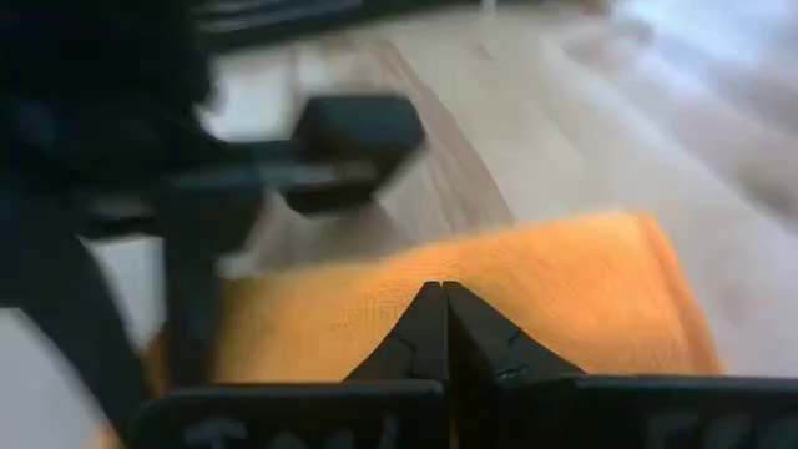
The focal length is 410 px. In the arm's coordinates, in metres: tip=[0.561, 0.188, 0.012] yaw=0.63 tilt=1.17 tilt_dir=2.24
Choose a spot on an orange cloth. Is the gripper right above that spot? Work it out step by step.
Orange cloth: at (580, 276)
Where the gripper would land: (442, 338)
Offset right in the picture: about 0.040 m
Offset up in the picture: about 0.006 m
Picture right, in the arm's axes = (cos(yaw), sin(yaw)) = (cos(0.63), sin(0.63)) = (0.808, 0.589)
Picture up, in the arm's axes = (-sin(yaw), cos(yaw)) = (-0.589, 0.808)
Move = offset right * picture right + offset up * picture up = 0.040 * (0.808, 0.589) + 0.006 * (-0.589, 0.808) = (0.029, 0.028) m
Target = tip + move = (0.561, 0.188) + (0.029, 0.028) = (0.590, 0.216) m
Length of the move = sqrt(0.029^2 + 0.028^2) = 0.040 m
Lined up (within 0.02 m)? 0.040 >= 0.02, so no
